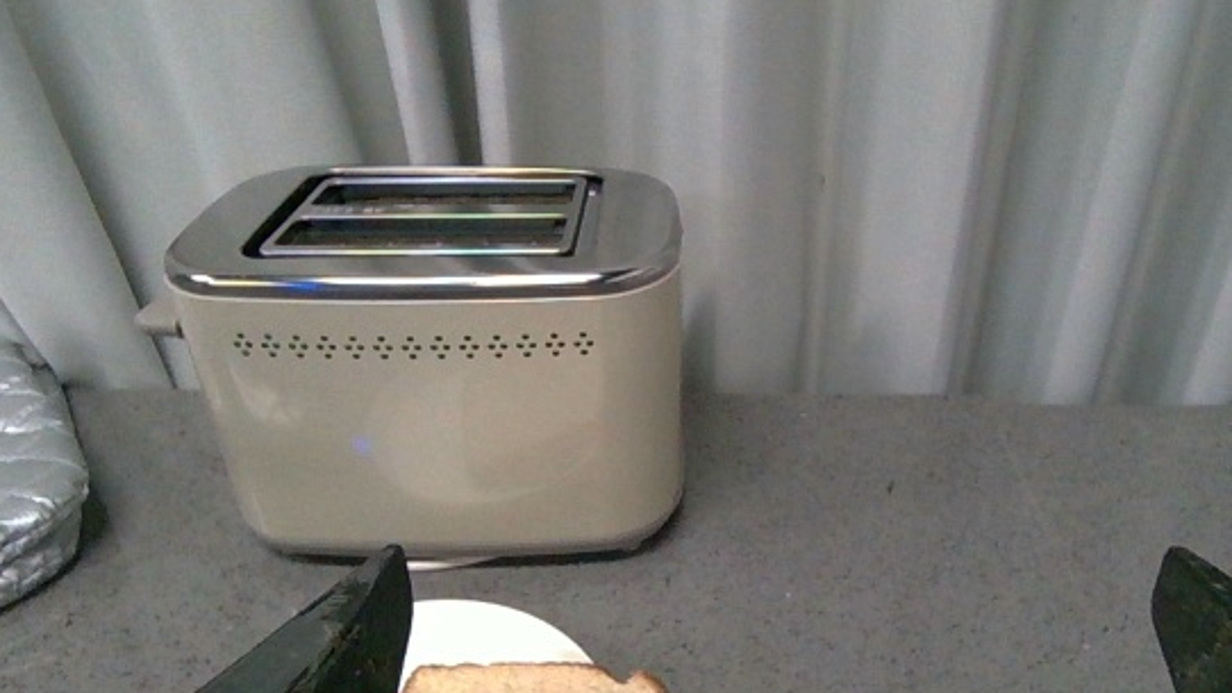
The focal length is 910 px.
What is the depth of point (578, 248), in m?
0.441
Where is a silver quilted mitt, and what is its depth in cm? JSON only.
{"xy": [23, 471], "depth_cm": 51.4}
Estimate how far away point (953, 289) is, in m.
0.635
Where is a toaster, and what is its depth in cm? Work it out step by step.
Position in the image: (439, 351)
Opposite edges: (194, 362), (680, 362)
Apparent span = 680 - 194 = 486 px
Actual span ≈ 23.8 cm
Distance from the camera = focal length · actual span / apparent span = 910 · 23.8 / 486 = 44.6 cm
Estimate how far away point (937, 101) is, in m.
0.564
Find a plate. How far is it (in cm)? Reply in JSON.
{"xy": [453, 630], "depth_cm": 45.0}
